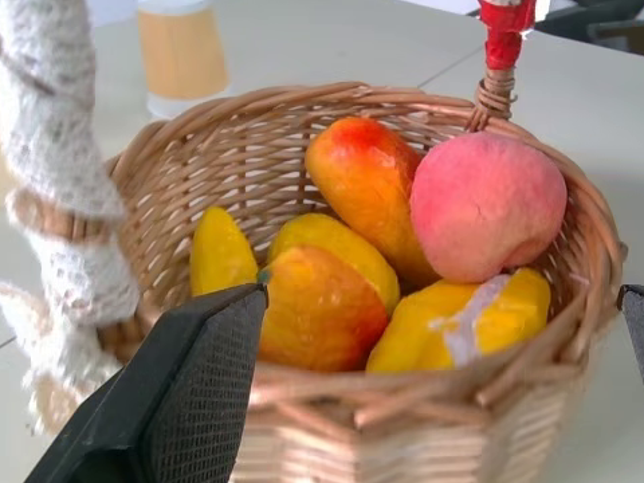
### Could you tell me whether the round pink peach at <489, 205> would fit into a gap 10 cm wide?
Yep.

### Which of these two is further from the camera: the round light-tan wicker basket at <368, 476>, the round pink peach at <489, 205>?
The round pink peach.

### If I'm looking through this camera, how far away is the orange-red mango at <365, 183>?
24.7 cm.

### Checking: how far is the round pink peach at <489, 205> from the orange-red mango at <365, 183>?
6.8 cm.

